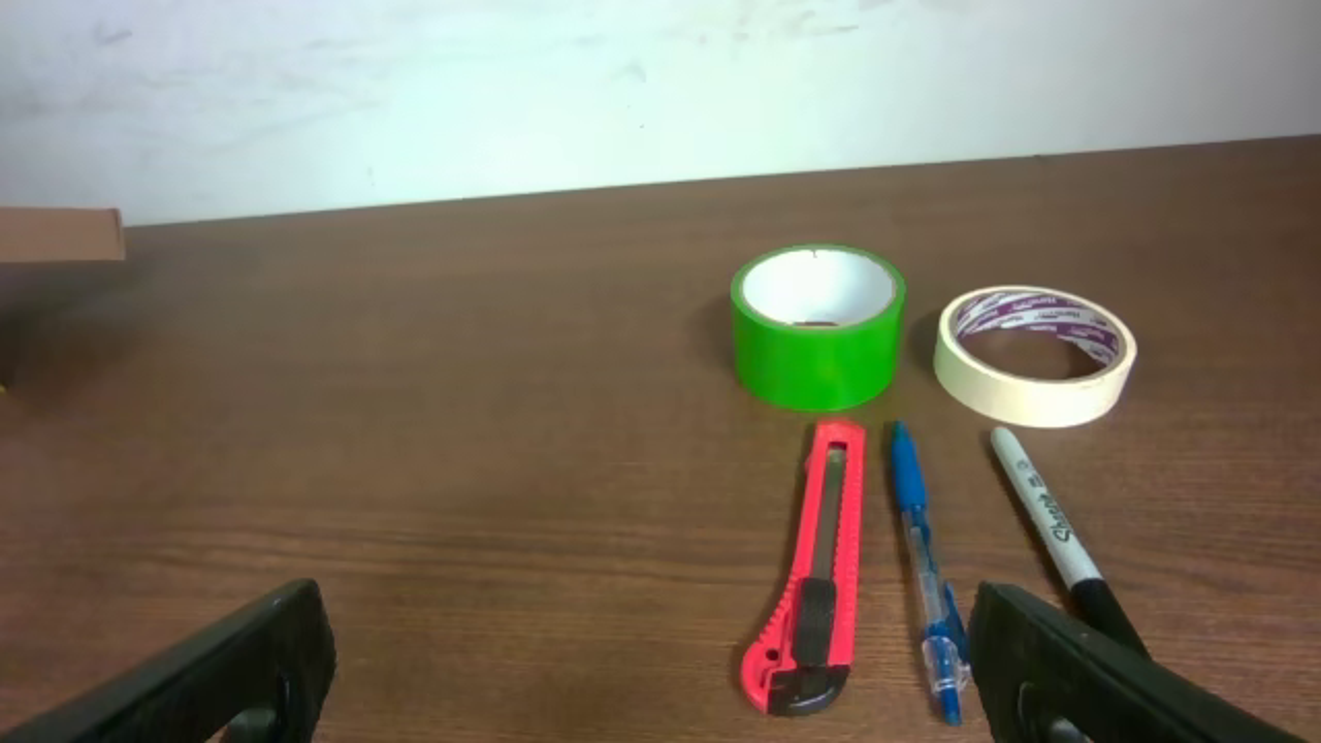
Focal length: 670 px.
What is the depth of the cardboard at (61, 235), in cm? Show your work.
True size ≈ 4.2 cm
Edge pixels: (61, 209), (61, 261)
Size in pixels = 261 - 209 = 52 px
Depth = focal length · true size / size in pixels = 670 · 4.2 / 52 = 54.1 cm
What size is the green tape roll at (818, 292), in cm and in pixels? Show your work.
True size ≈ 8.2 cm
Edge pixels: (733, 327), (898, 327)
Size in pixels = 898 - 733 = 165 px
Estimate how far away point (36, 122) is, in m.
0.630
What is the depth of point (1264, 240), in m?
0.425
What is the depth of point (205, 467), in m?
0.374
